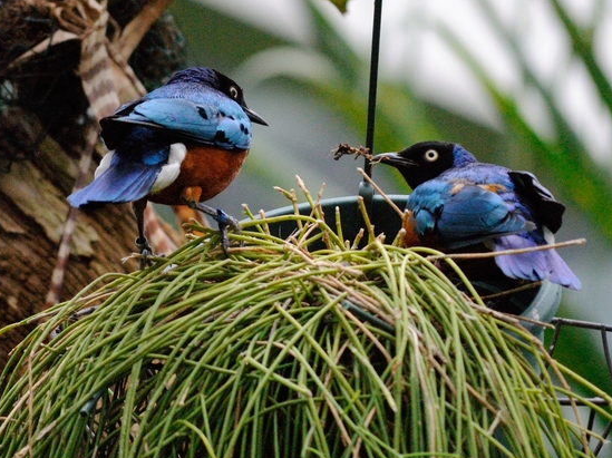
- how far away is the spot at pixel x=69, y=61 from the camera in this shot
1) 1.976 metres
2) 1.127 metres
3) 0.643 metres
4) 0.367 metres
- 2)
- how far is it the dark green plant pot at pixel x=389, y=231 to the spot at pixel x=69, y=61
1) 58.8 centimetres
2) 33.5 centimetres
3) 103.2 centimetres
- 2)
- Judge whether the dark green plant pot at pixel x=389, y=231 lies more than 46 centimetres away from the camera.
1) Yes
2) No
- 1)
